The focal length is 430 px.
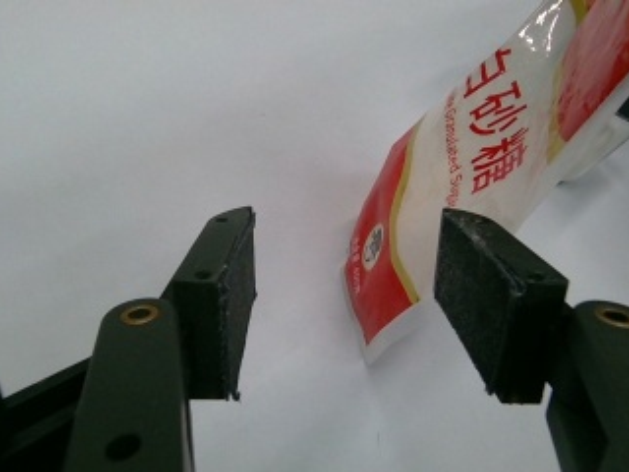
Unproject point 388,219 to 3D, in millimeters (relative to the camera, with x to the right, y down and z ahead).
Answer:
(32, -7, 186)

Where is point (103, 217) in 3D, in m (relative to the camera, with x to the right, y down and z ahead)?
(-0.104, -0.009, 0.208)

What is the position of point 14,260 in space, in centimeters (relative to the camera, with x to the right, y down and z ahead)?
(-13.4, 1.1, 18.6)

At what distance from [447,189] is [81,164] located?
0.182m

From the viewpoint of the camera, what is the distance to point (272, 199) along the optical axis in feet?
0.795

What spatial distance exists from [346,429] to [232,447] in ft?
0.166

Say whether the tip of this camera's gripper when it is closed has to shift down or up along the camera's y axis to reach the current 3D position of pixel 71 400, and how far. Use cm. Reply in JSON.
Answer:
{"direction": "down", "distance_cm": 2.4}

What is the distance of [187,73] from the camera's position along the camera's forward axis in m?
0.274

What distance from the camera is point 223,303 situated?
0.077 metres

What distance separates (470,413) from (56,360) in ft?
0.626

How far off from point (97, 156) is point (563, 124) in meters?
0.213

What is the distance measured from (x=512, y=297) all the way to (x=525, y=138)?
0.088m

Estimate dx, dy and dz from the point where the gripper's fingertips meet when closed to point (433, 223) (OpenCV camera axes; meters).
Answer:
(0.038, -0.007, 0.051)

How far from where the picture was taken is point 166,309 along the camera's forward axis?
0.072 meters

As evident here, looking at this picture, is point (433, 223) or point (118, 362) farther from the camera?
point (433, 223)

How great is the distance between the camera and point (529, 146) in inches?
5.31

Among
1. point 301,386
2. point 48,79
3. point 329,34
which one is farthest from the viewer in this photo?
point 329,34

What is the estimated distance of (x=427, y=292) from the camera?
0.155 metres

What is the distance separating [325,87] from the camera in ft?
1.004

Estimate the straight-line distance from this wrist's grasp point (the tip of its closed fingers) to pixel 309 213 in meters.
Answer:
0.135

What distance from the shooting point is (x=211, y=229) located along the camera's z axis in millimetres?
97

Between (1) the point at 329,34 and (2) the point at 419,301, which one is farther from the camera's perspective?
(1) the point at 329,34

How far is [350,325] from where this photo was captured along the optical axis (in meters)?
0.216

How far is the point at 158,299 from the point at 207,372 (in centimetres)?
1.7

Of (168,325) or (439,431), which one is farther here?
(439,431)

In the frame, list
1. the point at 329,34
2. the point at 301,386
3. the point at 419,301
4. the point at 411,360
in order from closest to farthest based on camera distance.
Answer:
1. the point at 419,301
2. the point at 301,386
3. the point at 411,360
4. the point at 329,34

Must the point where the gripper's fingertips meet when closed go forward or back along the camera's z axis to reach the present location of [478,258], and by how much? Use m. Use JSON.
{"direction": "back", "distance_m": 0.026}
